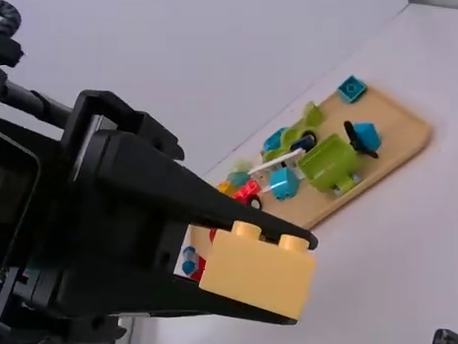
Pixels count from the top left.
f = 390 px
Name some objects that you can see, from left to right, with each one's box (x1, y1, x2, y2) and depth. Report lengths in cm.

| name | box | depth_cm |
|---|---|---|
| wooden tray | [190, 86, 431, 257] | 47.1 |
| blue toy brick | [228, 172, 251, 188] | 65.5 |
| red toy car | [233, 179, 262, 210] | 59.9 |
| blue toy brick | [263, 127, 287, 152] | 65.2 |
| blue toy brick | [269, 168, 299, 201] | 53.9 |
| green toy vehicle | [297, 134, 360, 195] | 45.3 |
| blue toy brick | [337, 76, 366, 103] | 60.6 |
| blue toy brick | [354, 122, 381, 152] | 47.6 |

